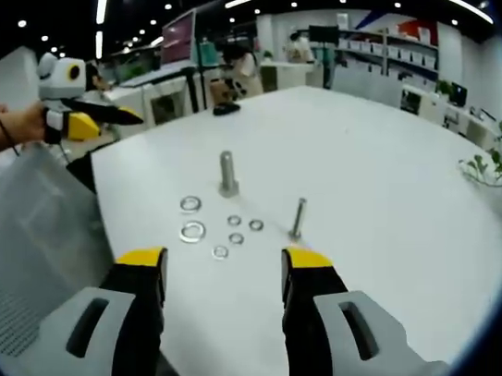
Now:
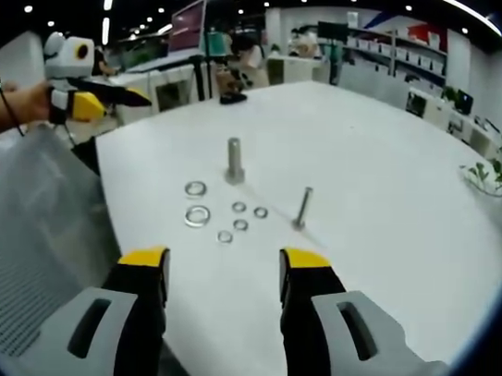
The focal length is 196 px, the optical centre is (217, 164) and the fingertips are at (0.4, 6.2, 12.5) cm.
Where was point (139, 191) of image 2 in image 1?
[134, 208]
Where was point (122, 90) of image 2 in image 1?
[115, 110]
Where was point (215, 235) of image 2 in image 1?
[211, 250]
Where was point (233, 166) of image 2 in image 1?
[227, 179]
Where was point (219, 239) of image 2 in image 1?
[215, 254]
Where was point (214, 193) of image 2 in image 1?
[208, 207]
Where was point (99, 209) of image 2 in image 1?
[96, 226]
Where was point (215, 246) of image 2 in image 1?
[211, 261]
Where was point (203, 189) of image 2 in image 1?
[198, 204]
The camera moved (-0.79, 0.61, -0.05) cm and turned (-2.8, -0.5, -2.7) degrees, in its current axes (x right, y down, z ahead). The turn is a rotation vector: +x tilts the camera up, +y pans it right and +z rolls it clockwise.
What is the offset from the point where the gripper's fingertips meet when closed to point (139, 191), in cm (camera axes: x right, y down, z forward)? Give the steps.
In image 1: (134, 208)
Lens distortion: small
With the camera's turn undone = (134, 208) rotated by (2.8, 0.5, 2.7) degrees = (135, 194)
Disparity in x = 135 − 139 = -4 px, too small to triangulate
Estimated depth ≈ 29.6 cm
Right of the camera ≈ -12.7 cm
Down from the camera ≈ 4.4 cm
From the fingertips = (right, down, depth) − fingertips = (-12.7, 4.4, 29.6) − (0.4, 6.2, 12.5) = (-13.1, -1.8, 17.1) cm
Would closing now pinch that exact spot? no
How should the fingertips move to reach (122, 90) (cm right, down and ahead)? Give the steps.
In image 1: (115, 110)
Lens distortion: too large to triangulate
Estimated depth ≈ 25.9 cm
Right of the camera ≈ -14.5 cm
Down from the camera ≈ -11.2 cm
From the fingertips = (right, down, depth) − fingertips = (-14.5, -11.2, 25.9) − (0.4, 6.2, 12.5) = (-14.9, -17.4, 13.4) cm
Would closing now pinch that exact spot? no
